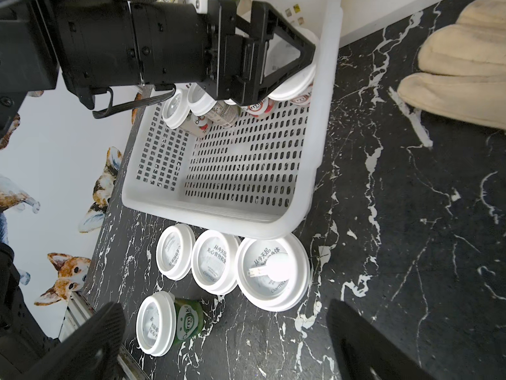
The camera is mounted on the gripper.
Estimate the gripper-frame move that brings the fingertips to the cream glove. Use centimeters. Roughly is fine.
23 cm to the right, 10 cm up, 16 cm forward.
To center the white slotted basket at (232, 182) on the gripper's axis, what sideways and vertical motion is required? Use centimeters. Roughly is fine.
1 cm to the right, 7 cm down.
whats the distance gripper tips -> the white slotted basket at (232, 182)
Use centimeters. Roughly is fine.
Around 27 cm.
